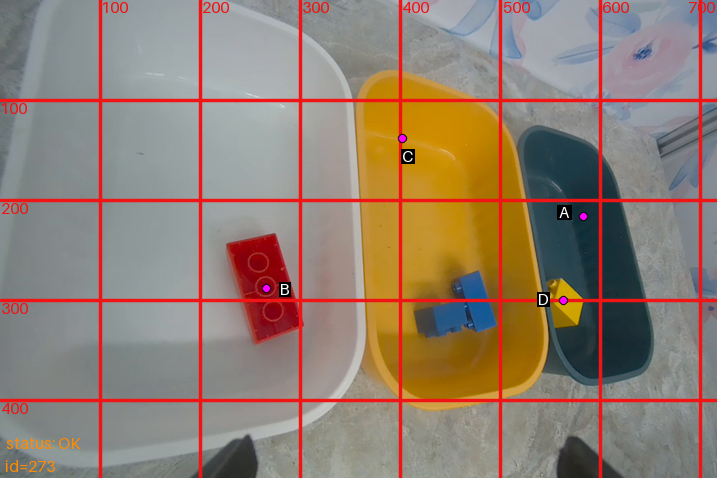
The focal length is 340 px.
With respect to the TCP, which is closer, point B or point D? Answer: Point B
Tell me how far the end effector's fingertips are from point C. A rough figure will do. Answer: Around 292 millimeters
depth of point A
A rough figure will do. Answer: Around 424 millimeters
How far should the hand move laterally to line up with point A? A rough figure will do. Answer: Right 230 millimeters
